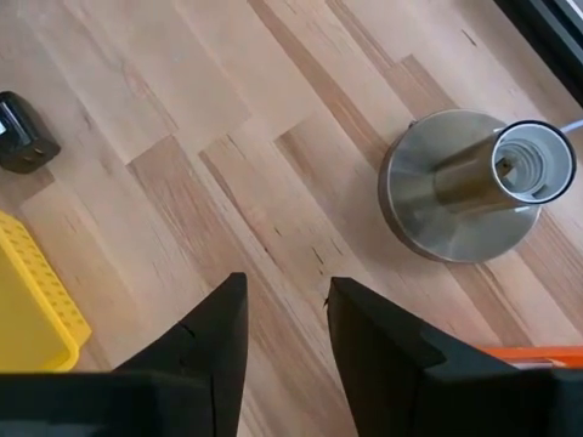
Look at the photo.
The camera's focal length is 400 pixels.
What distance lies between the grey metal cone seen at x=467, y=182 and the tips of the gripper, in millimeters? 156 mm
